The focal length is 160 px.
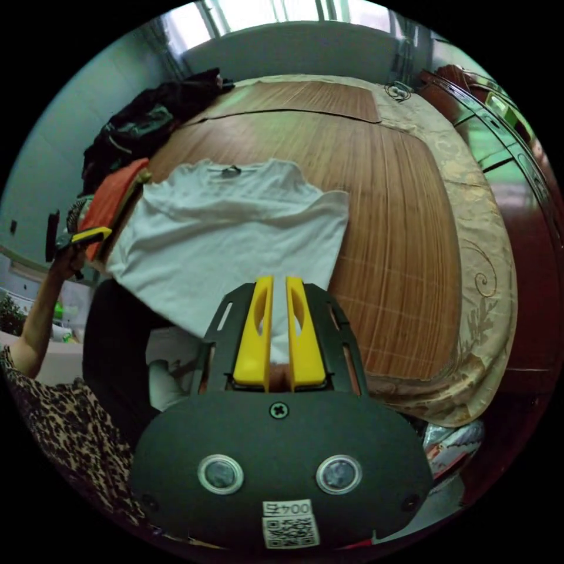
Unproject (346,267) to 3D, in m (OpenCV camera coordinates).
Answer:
(0.107, -0.033, 0.265)

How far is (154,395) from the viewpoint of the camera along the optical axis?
33.0 centimetres

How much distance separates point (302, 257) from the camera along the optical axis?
0.894ft

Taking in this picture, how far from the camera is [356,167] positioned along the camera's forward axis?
0.310 meters

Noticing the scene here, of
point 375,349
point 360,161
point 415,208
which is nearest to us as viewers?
point 375,349

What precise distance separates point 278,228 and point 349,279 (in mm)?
155

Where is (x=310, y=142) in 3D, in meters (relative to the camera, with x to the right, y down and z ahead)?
(0.074, -0.396, 0.344)

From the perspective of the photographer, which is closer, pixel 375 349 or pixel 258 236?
pixel 375 349

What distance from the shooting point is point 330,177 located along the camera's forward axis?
31.0cm

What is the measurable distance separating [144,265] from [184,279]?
0.511 ft

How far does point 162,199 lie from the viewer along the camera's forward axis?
34.3 cm

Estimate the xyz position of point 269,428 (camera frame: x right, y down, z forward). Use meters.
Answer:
(-0.004, 0.045, 0.040)

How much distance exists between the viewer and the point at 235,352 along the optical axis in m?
0.069

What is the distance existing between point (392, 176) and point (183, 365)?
1.058m

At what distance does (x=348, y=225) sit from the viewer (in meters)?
0.281

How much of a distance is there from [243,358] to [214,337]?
19 mm

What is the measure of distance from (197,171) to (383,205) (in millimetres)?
497

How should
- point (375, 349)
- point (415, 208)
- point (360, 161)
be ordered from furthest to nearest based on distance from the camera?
point (360, 161) → point (415, 208) → point (375, 349)

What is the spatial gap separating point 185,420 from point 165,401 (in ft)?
1.677

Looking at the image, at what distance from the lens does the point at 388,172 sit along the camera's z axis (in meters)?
0.296

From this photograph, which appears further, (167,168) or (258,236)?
(167,168)

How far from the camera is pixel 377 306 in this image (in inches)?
9.47

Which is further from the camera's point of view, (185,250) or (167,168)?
(167,168)
